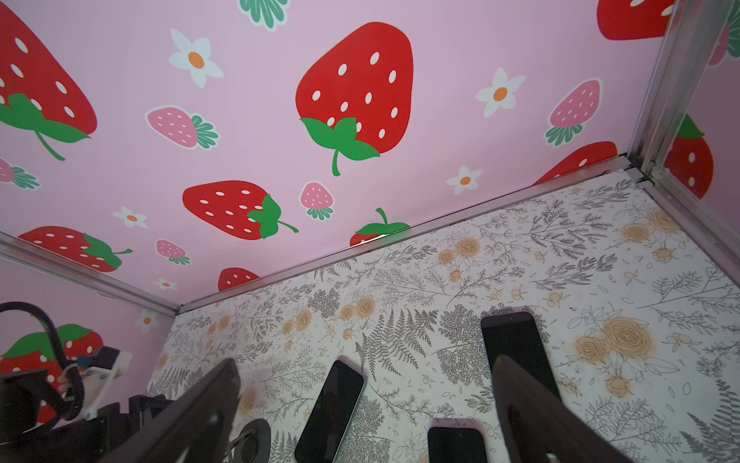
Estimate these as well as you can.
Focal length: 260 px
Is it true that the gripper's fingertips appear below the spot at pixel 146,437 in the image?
no
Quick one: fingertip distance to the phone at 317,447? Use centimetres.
41.4 centimetres
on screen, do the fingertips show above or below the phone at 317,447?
above
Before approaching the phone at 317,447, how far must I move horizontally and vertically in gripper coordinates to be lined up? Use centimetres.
left: 7.6 centimetres, then down: 37.7 centimetres
